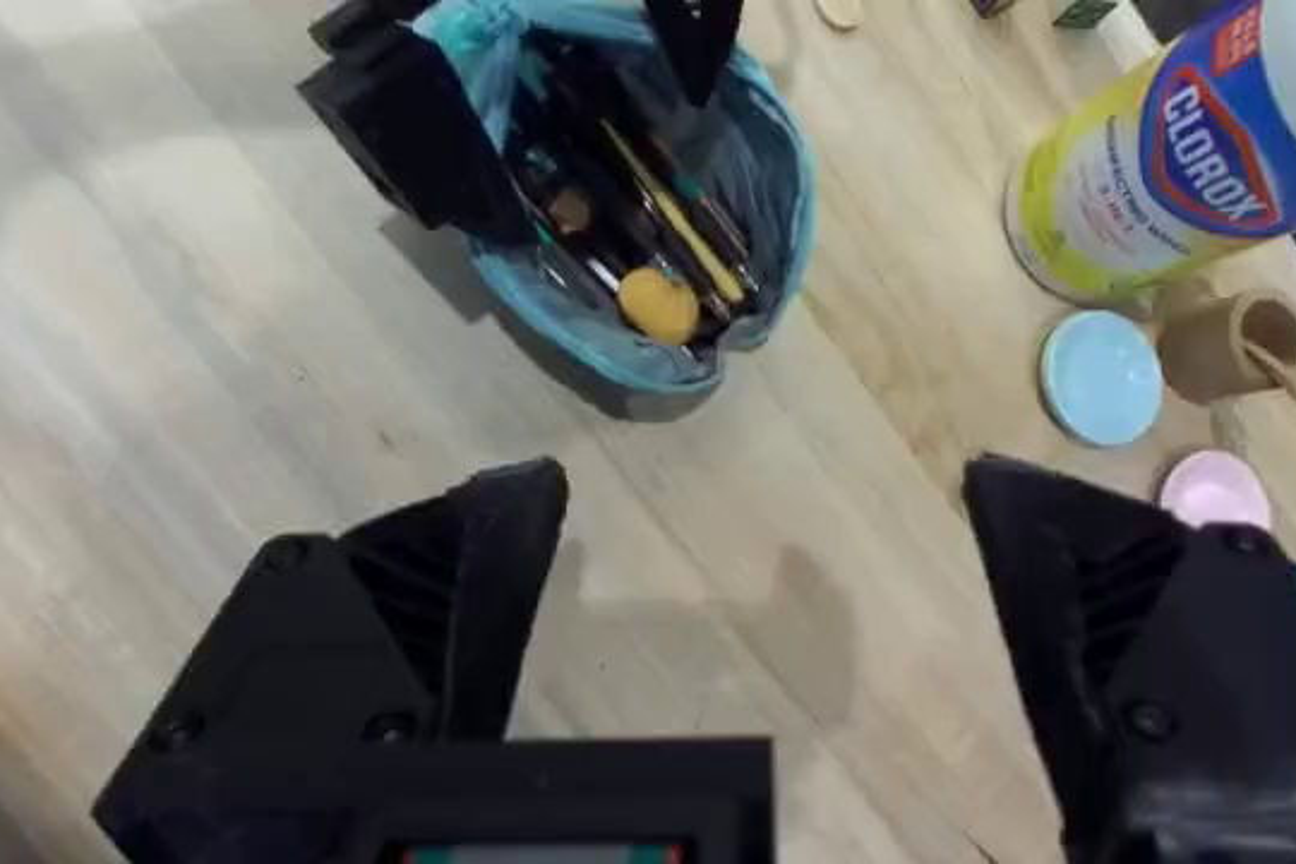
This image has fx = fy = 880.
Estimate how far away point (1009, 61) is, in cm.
53.7
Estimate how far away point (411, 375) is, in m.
0.415
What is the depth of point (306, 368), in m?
0.402
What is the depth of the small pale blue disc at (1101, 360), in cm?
52.0
